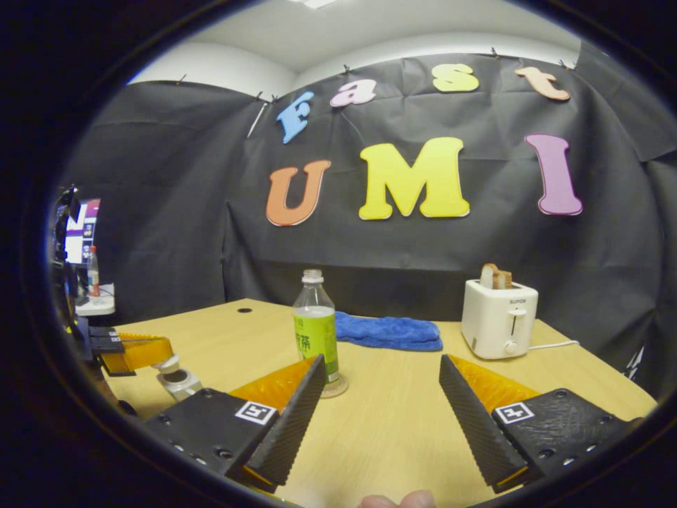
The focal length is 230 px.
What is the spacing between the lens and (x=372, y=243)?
2.353 ft

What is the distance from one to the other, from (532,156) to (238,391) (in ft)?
2.69

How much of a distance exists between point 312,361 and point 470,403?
10.0 centimetres

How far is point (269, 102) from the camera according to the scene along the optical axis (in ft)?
4.31

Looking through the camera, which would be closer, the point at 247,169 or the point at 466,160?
the point at 466,160

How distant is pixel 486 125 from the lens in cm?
52.9

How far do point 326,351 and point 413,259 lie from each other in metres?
0.45

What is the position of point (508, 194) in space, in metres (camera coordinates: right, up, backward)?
(0.460, 0.198, -0.478)

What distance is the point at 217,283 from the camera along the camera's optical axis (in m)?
1.14

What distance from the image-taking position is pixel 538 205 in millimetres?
418

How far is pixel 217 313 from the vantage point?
72.5 cm

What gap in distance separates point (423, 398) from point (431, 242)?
0.48 m

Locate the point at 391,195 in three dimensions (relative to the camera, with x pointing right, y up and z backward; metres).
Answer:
(0.168, 0.221, -0.702)

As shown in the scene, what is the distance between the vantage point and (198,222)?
1.07 m

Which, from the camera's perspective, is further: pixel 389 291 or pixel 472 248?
pixel 389 291

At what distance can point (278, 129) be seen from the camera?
1.15 m

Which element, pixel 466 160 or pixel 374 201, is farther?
pixel 374 201
